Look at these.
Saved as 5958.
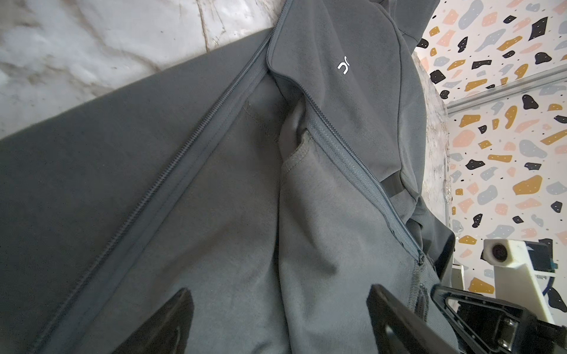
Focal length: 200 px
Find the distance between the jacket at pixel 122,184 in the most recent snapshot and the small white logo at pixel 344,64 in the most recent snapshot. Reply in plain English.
The vector from the jacket at pixel 122,184 in the most recent snapshot to the small white logo at pixel 344,64 in the most recent snapshot has a length of 226 millimeters.
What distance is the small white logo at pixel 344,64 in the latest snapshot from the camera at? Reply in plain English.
Along the camera's viewing axis, the small white logo at pixel 344,64 in the latest snapshot is 214 millimeters out.
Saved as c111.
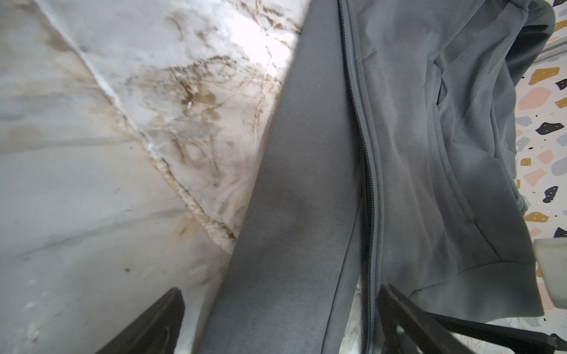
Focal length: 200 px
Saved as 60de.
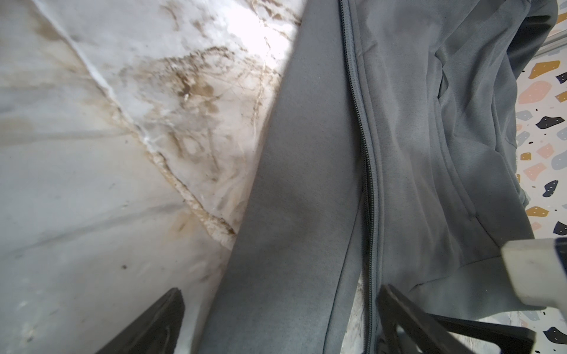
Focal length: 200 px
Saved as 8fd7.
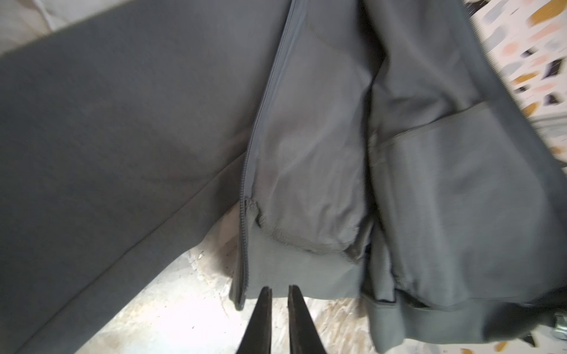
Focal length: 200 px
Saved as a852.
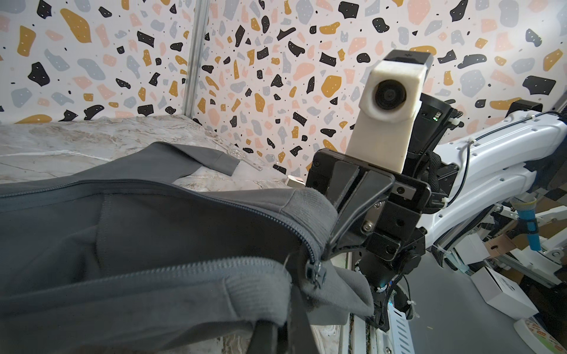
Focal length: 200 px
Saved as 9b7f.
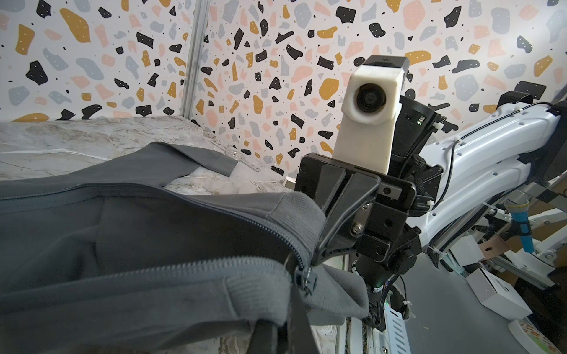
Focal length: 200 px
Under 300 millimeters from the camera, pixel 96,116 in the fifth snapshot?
No.
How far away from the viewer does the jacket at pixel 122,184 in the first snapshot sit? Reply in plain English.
In camera coordinates, the jacket at pixel 122,184 in the first snapshot has a depth of 117 millimeters.
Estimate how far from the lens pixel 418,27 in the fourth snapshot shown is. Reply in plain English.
The camera is separated from pixel 418,27 in the fourth snapshot shown by 217 millimeters.
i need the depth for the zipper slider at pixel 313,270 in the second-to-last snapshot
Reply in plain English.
The estimated depth of the zipper slider at pixel 313,270 in the second-to-last snapshot from the camera is 105 millimeters.
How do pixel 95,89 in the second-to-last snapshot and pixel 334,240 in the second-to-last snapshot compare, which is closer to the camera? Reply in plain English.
Comparing pixel 95,89 in the second-to-last snapshot with pixel 334,240 in the second-to-last snapshot, the nearer to the camera is pixel 334,240 in the second-to-last snapshot.
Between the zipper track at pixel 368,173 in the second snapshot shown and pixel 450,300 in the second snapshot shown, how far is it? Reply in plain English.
The distance from pixel 450,300 in the second snapshot shown to the zipper track at pixel 368,173 in the second snapshot shown is 173 millimeters.
